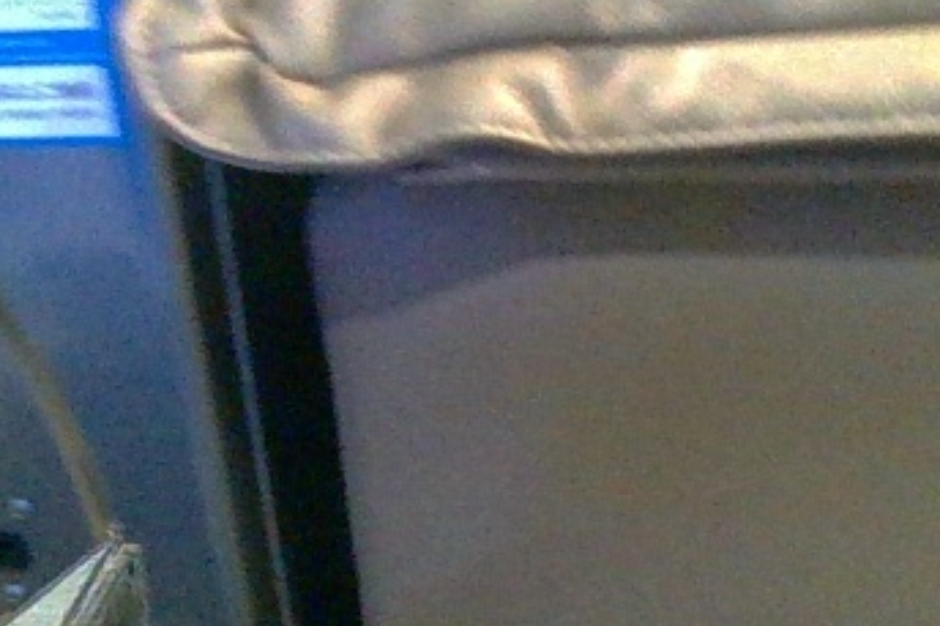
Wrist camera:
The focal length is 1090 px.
- Tell me: right or left, which direction moves the gripper toward the beige cushioned seat @ [698, 466]?
= right
- If we drive the gripper forward 3 inches, do the fingertips stop short of the point where they'd be even with the beige cushioned seat @ [698, 466]? Return a boolean.
= true
